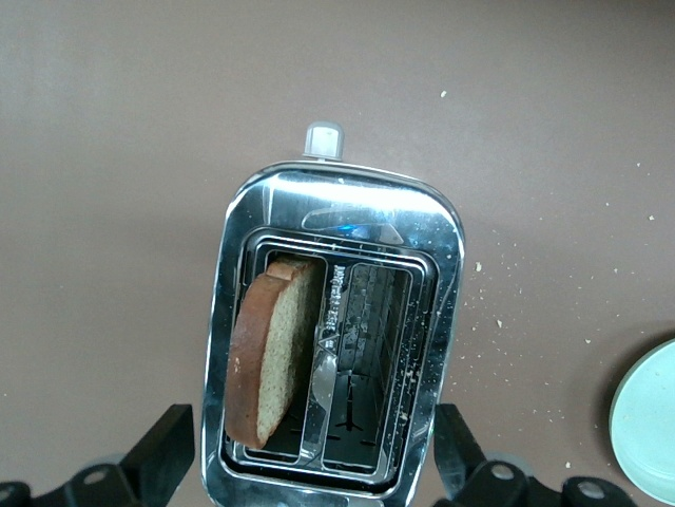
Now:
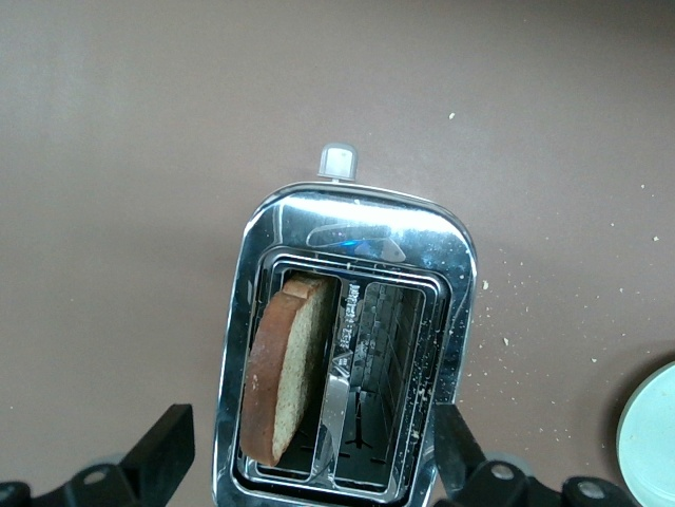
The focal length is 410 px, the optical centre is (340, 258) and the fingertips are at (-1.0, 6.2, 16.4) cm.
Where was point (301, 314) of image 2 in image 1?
[284, 296]
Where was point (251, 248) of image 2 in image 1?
[234, 230]
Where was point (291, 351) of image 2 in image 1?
[275, 334]
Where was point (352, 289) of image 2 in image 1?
[337, 271]
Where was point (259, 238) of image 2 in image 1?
[242, 219]
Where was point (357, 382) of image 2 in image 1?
[348, 366]
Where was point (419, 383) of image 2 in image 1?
[407, 365]
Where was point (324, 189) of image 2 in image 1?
[307, 168]
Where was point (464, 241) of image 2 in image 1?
[451, 220]
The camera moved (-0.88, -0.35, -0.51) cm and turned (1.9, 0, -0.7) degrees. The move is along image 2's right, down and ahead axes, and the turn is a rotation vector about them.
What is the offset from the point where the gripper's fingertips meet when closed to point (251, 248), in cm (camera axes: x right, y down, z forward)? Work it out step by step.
In image 1: (234, 230)
Lens distortion: small
Without the rotation = (234, 230) rotated by (-1.9, 0, 0.7) degrees = (234, 242)
Parallax in x = 234 - 251 = -17 px
Pixels from centre = 234 - 340 = -106 px
Depth = (focal length × move right - pixels from centre × move ahead) / parallax = (410 × (-0.88) - (-106) × (-0.51)) / (-17) = (-360.8 - 54.06) / (-17) = -414.86 / (-17) = 24.4 cm
Right of the camera = (x - centre x) × depth / focal length = (251 - 340) × 24.4 / 410 = -5.3 cm
Down from the camera = (y - centre y) × depth / focal length = (248 - 258) × 24.4 / 410 = -0.6 cm
From the fingertips = (right, down, depth) - fingertips = (-5.3, -0.6, 24.4) - (-1.0, 6.2, 16.4) = (-4.3, -6.8, 8.0) cm
Between the fingers? no
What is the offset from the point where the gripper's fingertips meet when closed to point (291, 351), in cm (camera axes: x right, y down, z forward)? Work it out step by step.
In image 1: (275, 334)
Lens distortion: small
Without the rotation = (275, 334) rotated by (-1.9, 0, 0.7) degrees = (274, 347)
Parallax in x = 274 - 291 = -17 px
Pixels from centre = 274 - 340 = -66 px
Depth = (focal length × move right - pixels from centre × move ahead) / parallax = (410 × (-0.88) - (-66) × (-0.51)) / (-17) = (-360.8 - 33.66) / (-17) = -394.46 / (-17) = 23.2 cm
Right of the camera = (x - centre x) × depth / focal length = (291 - 340) × 23.2 / 410 = -2.8 cm
Down from the camera = (y - centre y) × depth / focal length = (351 - 258) × 23.2 / 410 = 5.3 cm
From the fingertips = (right, down, depth) - fingertips = (-2.8, 5.3, 23.2) - (-1.0, 6.2, 16.4) = (-1.8, -0.9, 6.8) cm
Between the fingers? no
